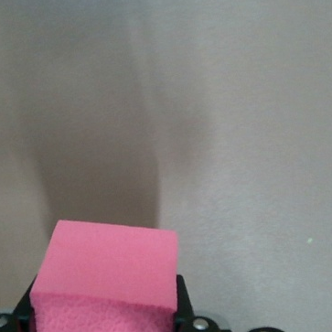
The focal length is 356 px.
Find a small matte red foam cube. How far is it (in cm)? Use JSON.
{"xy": [103, 308], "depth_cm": 12.9}
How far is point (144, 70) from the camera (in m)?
0.197
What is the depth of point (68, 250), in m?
0.153
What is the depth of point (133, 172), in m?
0.210
